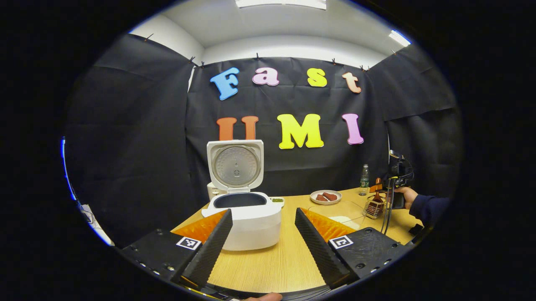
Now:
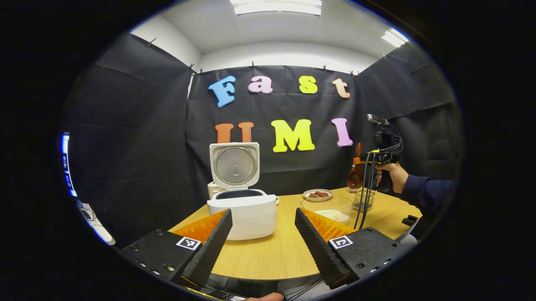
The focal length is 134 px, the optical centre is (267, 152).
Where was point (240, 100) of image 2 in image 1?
[244, 93]
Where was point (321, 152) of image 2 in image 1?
[331, 150]
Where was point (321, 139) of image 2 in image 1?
[331, 135]
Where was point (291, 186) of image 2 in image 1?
[297, 185]
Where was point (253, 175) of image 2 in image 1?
[257, 177]
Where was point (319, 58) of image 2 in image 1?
[328, 52]
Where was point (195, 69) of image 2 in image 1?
[196, 62]
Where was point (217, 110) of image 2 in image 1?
[219, 103]
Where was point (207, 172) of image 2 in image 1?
[208, 169]
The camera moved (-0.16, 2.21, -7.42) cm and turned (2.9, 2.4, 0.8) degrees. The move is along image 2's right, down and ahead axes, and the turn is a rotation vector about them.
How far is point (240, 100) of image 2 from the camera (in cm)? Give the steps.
In image 1: (244, 93)
Lens distortion: too large to triangulate
Depth by eye ≈ 108.0 cm
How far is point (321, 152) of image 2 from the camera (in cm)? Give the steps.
In image 1: (331, 150)
Lens distortion: small
Corrected for the turn = (331, 150) rotated by (-2.9, -2.4, -0.8) degrees = (324, 156)
Parallax in y = 156 - 152 = 4 px, too small to triangulate
Depth by eye ≈ 101.0 cm
